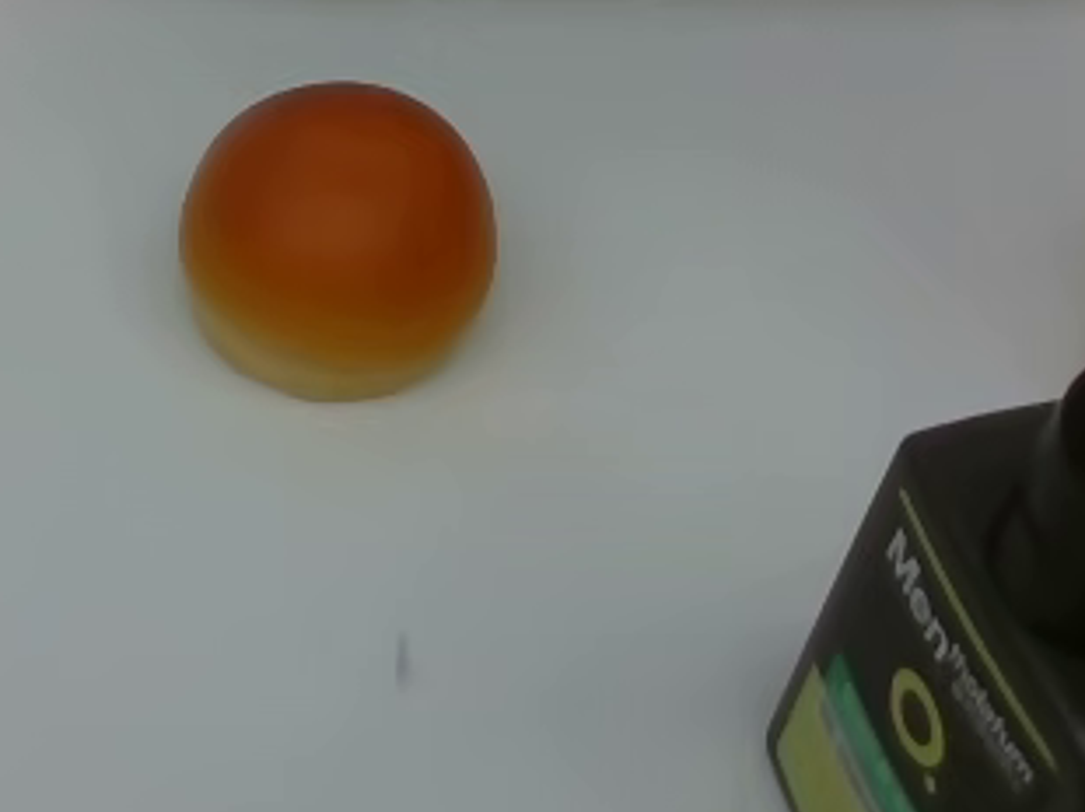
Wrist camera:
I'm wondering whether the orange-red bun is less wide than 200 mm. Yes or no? Yes
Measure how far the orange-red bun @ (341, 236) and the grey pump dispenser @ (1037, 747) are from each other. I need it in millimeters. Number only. 171
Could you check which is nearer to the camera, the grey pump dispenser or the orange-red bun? grey pump dispenser
